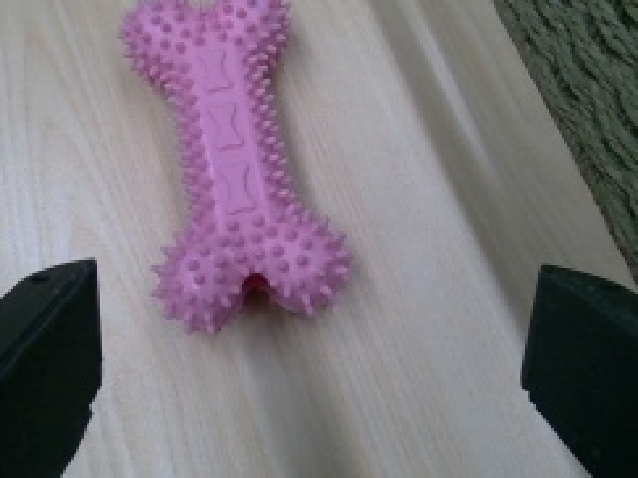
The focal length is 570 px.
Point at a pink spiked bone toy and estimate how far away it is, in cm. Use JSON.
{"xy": [255, 242], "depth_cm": 16.2}
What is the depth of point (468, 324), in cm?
18.1
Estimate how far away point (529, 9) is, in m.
0.193
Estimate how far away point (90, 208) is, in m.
0.199
